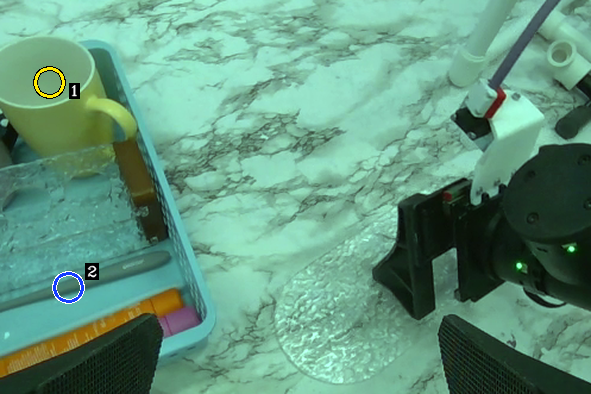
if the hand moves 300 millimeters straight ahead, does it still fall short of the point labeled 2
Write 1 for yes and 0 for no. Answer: 0
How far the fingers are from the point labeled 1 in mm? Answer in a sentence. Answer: Measured at the fingertips, my distance to the point labeled 1 is 368 millimeters.
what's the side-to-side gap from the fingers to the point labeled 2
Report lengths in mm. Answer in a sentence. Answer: The side-to-side move that centers the gripper on the point labeled 2 is 210 millimeters to the left.
